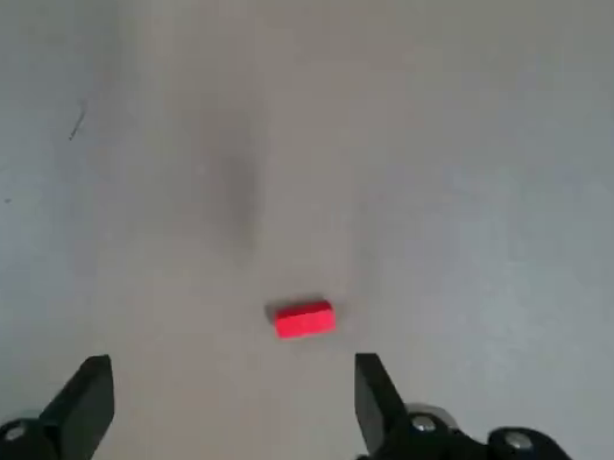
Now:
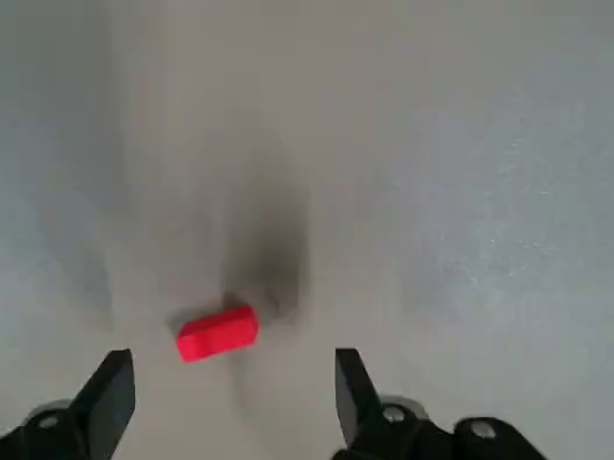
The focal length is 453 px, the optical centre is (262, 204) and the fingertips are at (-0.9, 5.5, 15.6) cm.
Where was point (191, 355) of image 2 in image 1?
[285, 333]
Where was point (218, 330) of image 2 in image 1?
[306, 316]
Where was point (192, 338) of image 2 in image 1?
[286, 320]
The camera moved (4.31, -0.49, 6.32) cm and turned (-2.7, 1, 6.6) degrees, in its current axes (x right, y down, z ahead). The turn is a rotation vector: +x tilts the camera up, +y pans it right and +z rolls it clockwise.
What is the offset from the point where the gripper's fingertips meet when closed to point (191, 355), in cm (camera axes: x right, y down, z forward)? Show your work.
Same point in image 1: (285, 333)
Lens distortion: small
Without the rotation = (285, 333) rotated by (2.7, -1, -6.6) degrees = (290, 307)
Shift in x = 290 − 191 = 99 px
Pixels from centre = 290 − 262 = 28 px
Depth = (focal length × move right − pixels from centre × move ahead) / shift = (453 × 4.31 − 28 × 6.32) / 99 = (1952.43 − 176.96) / 99 = 1775.47 / 99 = 17.9 cm
Right of the camera = (x − centre x) × depth / focal length = (191 − 262) × 17.9 / 453 = -2.8 cm
Down from the camera = (y − centre y) × depth / focal length = (355 − 204) × 17.9 / 453 = 6.0 cm
Offset = (right, down, depth) − fingertips = (-2.8, 6.0, 17.9) − (-0.9, 5.5, 15.6) = (-1.9, 0.5, 2.3) cm
If I closed now, would that point be between the fingertips? no
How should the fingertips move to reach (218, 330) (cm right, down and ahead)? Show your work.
Same point in image 1: (306, 316)
Lens distortion: small
Without the rotation = (306, 316) rotated by (2.7, -1, -6.6) degrees = (309, 288)
Shift in x = 309 − 218 = 91 px
Pixels from centre = 309 − 262 = 47 px
Depth = (focal length × move right − pixels from centre × move ahead) / shift = (453 × 4.31 − 47 × 6.32) / 91 = (1952.43 − 297.04) / 91 = 1655.39 / 91 = 18.2 cm
Right of the camera = (x − centre x) × depth / focal length = (218 − 262) × 18.2 / 453 = -1.8 cm
Down from the camera = (y − centre y) × depth / focal length = (330 − 204) × 18.2 / 453 = 5.1 cm
Offset = (right, down, depth) − fingertips = (-1.8, 5.1, 18.2) − (-0.9, 5.5, 15.6) = (-0.9, -0.4, 2.6) cm
If I closed now, would that point be between the fingertips? no
